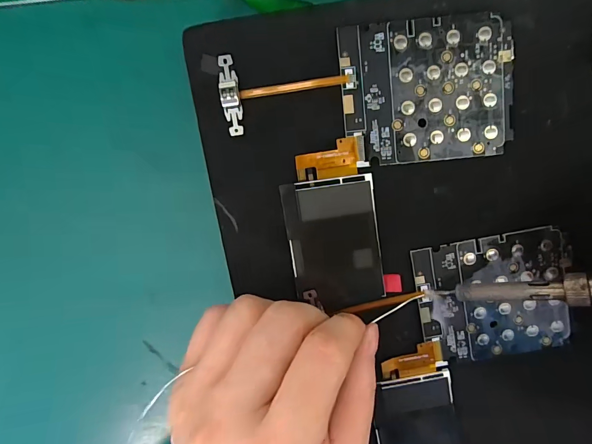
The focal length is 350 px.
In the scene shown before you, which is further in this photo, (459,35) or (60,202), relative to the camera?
(60,202)

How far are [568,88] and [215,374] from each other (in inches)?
7.78

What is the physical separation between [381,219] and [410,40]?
0.267ft

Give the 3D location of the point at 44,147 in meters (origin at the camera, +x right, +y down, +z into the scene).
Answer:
(-0.251, -0.075, 0.389)

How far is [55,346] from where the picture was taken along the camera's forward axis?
437 millimetres

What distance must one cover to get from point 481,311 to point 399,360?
1.89 inches

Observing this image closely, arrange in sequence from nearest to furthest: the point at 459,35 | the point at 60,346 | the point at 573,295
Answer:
the point at 573,295 → the point at 459,35 → the point at 60,346

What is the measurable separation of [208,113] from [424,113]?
0.099m

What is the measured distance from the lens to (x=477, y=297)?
0.149m

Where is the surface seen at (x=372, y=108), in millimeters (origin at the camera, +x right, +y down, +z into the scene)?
(35, -52, 158)

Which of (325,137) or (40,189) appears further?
(40,189)

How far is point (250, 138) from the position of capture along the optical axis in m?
0.169

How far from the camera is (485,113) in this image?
0.153 meters

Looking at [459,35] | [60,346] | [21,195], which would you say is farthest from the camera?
[60,346]

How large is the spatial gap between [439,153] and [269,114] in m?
0.080

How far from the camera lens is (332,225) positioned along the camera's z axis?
168 mm

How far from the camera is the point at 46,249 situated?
41.3cm

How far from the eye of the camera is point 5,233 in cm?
37.2

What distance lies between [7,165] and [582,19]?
0.448 m

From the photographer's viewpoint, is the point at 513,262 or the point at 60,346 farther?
the point at 60,346

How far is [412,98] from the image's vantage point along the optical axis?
0.510ft

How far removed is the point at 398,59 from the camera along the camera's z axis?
6.07 inches

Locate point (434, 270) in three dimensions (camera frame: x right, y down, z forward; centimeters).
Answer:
(6.8, 2.4, 16.6)
